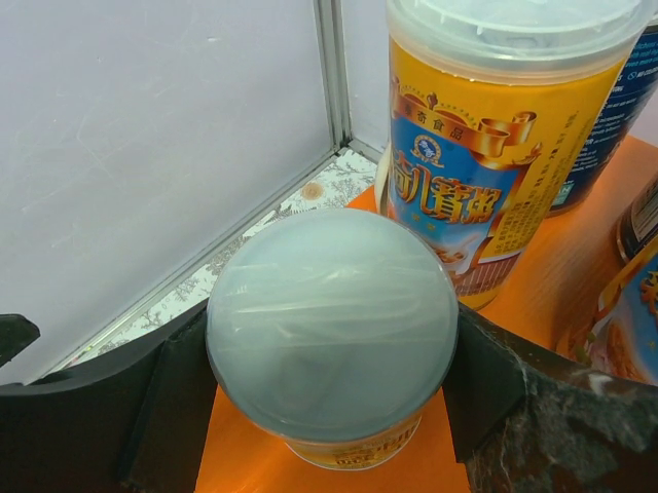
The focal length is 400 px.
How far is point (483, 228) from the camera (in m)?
0.14
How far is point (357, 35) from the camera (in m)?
0.61
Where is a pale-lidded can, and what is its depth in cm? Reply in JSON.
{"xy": [501, 84], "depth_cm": 9.4}
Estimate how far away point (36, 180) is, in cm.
45.6
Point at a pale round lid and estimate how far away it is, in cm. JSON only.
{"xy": [332, 308], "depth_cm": 11.3}
